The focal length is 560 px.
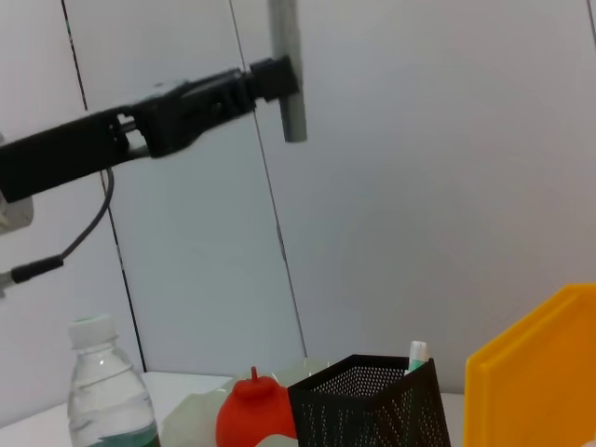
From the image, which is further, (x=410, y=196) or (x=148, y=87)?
(x=148, y=87)

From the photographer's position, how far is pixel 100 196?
98.4cm

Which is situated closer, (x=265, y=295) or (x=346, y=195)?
(x=346, y=195)

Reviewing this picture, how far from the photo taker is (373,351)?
667mm

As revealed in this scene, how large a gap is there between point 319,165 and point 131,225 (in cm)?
43.0

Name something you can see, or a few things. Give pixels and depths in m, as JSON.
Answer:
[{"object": "pen holder", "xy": [368, 405], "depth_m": 0.327}, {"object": "white-tipped stick", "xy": [416, 354], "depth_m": 0.367}]

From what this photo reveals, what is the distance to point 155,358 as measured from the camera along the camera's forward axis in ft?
3.242

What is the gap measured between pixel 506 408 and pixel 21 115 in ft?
2.808

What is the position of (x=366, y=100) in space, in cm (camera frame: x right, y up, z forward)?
(6.7, 13.4, 60.7)

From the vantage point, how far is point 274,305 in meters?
0.764

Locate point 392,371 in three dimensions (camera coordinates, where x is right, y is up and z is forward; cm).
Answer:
(6.1, -10.2, 39.4)

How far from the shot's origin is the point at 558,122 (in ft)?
1.614

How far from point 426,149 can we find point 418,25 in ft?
0.394

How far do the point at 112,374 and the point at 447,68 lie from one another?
400mm

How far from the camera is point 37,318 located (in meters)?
0.898

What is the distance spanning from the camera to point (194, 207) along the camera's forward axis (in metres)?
0.837

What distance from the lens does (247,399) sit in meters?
0.535

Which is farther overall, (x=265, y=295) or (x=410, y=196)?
(x=265, y=295)
